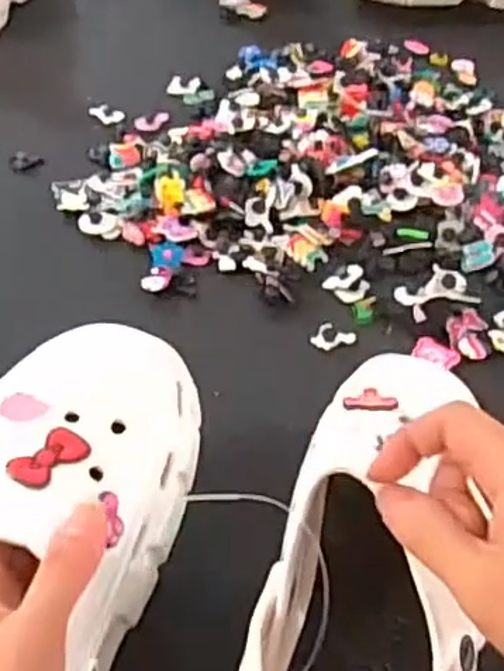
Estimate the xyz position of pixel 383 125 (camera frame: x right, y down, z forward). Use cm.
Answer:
(11.5, -18.3, 70.6)

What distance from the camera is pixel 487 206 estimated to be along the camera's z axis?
644 millimetres

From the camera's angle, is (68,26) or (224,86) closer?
(224,86)

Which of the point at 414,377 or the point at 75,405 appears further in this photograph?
the point at 414,377

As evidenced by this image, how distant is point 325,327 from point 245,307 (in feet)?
0.196

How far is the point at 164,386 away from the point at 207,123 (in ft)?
1.305

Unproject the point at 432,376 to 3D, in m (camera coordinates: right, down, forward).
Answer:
(0.096, 0.022, 0.434)

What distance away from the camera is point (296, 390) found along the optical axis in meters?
0.546

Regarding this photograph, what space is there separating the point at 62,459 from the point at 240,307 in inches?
10.09

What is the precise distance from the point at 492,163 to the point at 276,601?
0.484 m

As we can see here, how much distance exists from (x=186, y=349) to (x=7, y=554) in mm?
256

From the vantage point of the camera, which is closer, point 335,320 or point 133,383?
point 133,383

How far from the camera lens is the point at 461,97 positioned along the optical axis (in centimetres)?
79.5

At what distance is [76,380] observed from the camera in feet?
1.278

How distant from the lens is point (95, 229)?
64.6cm

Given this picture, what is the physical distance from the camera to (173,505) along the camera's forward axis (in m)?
0.407

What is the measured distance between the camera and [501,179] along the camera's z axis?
0.669m

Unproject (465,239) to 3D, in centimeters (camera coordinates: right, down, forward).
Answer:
(16.7, -7.5, 63.5)

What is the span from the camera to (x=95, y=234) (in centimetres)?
64.5

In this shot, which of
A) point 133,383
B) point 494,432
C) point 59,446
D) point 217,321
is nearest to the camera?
point 494,432

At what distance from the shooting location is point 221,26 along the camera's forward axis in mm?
919

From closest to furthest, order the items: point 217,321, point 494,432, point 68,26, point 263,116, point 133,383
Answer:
point 494,432 < point 133,383 < point 217,321 < point 263,116 < point 68,26

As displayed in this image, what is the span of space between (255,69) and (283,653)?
2.039 ft
